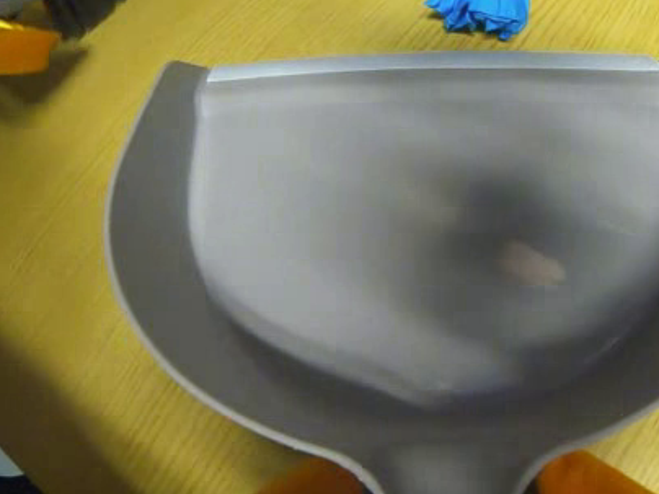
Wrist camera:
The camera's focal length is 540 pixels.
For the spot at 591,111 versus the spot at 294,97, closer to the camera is the spot at 591,111.
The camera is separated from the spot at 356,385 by 162mm.
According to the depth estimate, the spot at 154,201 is 173mm from the camera.
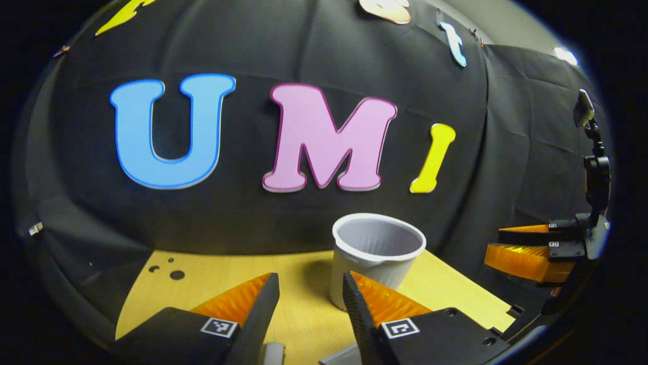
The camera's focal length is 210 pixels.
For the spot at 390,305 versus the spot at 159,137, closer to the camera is the spot at 390,305.
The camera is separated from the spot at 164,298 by 300mm.
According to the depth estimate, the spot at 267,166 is 428mm from the camera.
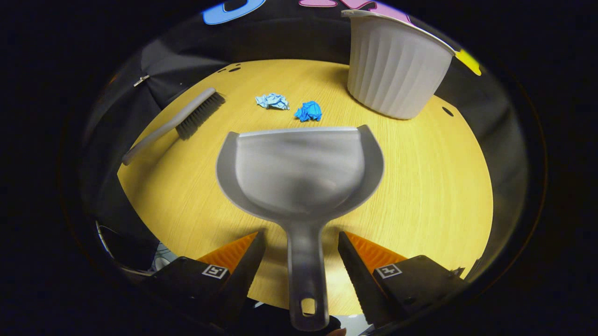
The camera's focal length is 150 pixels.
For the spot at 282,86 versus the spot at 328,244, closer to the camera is the spot at 328,244.
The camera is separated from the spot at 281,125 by 254mm.
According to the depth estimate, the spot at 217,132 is 254mm from the camera.
